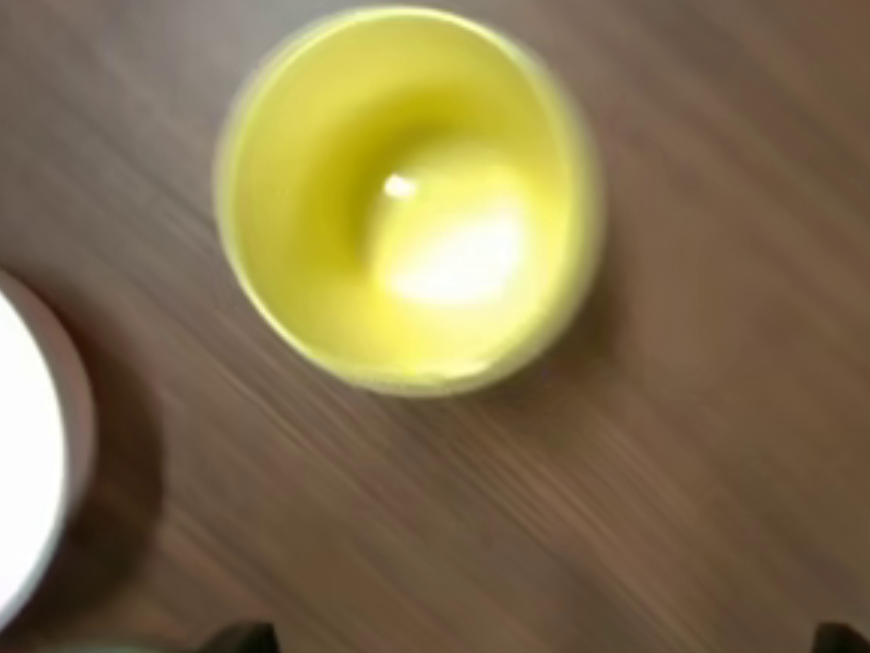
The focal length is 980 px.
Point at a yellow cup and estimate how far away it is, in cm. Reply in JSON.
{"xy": [404, 173], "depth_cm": 28.9}
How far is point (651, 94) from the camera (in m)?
0.292
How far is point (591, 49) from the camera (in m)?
0.291
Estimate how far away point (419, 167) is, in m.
0.289
